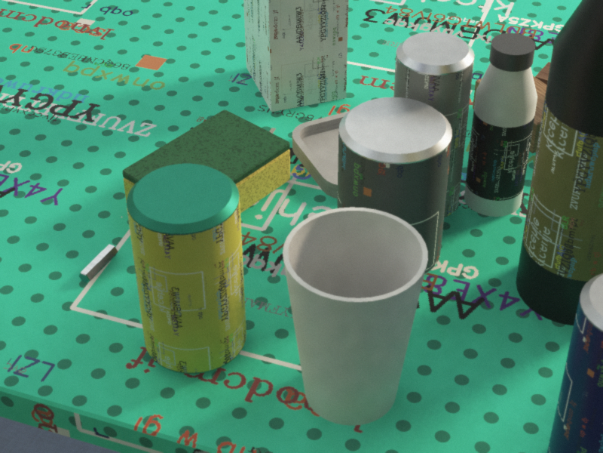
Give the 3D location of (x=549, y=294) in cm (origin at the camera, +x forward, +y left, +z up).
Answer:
(72.5, -16.3, -4.4)

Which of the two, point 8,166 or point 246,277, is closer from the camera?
point 246,277

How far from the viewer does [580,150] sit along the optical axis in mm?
651

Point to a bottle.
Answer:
(502, 127)

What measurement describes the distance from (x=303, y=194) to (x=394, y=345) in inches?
9.58

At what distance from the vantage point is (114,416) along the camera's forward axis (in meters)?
0.674

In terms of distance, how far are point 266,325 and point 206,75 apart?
12.66 inches

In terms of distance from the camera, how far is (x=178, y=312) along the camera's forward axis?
0.662 metres

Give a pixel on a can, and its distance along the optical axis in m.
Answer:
(188,266), 0.640 m

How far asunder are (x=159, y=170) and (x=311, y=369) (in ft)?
0.491

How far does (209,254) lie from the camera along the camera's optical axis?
639 mm

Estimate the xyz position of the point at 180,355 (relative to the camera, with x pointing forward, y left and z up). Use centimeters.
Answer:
(68.6, 7.5, -8.0)

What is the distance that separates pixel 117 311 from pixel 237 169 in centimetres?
14.1

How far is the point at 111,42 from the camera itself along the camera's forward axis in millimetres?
1025

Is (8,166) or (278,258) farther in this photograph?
(8,166)

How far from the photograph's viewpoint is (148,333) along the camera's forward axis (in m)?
0.693

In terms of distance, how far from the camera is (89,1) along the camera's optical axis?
108.6 cm

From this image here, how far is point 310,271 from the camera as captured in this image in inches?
25.89

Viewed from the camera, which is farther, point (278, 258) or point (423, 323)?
point (278, 258)
